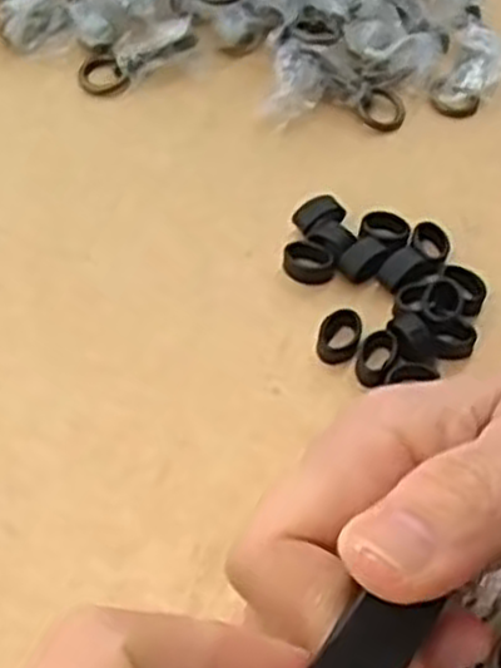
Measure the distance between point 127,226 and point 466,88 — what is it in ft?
0.572

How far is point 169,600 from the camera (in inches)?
12.05

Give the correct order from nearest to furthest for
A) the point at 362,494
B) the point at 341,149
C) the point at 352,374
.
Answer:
the point at 362,494
the point at 352,374
the point at 341,149

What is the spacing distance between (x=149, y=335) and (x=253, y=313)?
0.041 m

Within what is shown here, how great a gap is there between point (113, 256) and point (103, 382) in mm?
60

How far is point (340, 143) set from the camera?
0.418 metres

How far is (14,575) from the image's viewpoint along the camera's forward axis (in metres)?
0.311

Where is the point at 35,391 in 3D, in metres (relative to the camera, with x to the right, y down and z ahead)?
(-0.077, 0.020, 0.349)

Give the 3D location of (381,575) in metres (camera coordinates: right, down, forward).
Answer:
(0.024, 0.044, 0.175)

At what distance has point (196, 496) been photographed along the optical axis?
0.326m

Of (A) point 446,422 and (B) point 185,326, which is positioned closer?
(A) point 446,422

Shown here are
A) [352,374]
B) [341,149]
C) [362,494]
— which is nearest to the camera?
[362,494]

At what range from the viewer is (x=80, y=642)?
0.158 m

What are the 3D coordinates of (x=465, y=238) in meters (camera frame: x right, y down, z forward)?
(0.090, -0.040, 0.389)

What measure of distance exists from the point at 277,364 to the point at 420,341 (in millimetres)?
54

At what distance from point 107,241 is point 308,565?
0.727 ft

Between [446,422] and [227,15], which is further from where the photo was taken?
[227,15]

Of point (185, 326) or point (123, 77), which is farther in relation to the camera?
point (123, 77)

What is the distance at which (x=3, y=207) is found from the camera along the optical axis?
39.9cm

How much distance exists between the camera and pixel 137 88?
0.433 m

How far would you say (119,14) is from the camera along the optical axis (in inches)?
17.53

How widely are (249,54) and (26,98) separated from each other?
0.106 m

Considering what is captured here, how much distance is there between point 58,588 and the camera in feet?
1.011
